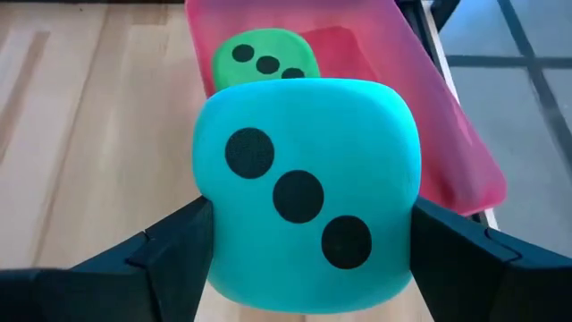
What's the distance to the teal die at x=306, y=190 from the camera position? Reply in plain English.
It's about 9.3 cm away.
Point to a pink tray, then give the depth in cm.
x=420, y=107, 27.0 cm
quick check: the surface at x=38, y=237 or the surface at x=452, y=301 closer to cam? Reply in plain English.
The surface at x=452, y=301, it seems.
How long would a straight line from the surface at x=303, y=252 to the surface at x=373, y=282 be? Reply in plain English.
Close to 2.4 cm.
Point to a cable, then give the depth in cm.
No cable in view, so I can't say.
